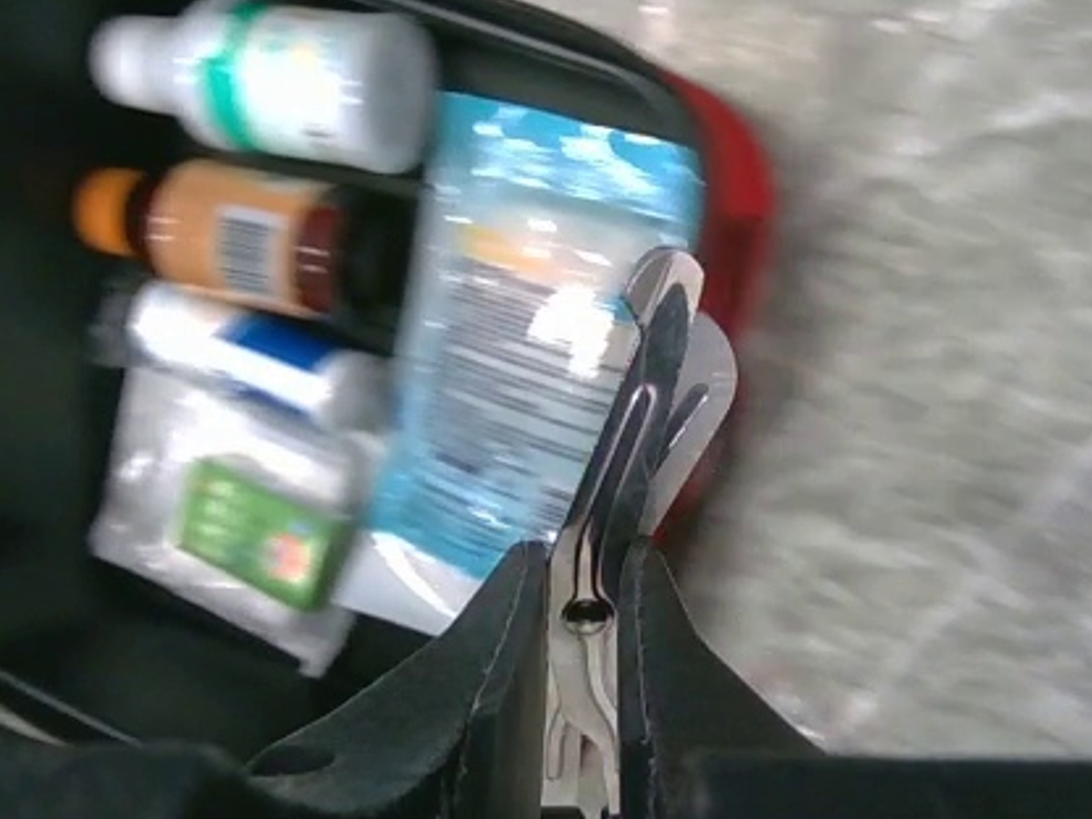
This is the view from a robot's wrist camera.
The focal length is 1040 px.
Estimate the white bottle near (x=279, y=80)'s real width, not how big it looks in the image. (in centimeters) 4.2 centimeters
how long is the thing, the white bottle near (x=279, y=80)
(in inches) 4.3 inches
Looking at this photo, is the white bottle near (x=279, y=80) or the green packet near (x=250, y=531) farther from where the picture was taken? the green packet
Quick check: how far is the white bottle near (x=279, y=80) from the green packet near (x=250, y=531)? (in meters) 0.149 meters
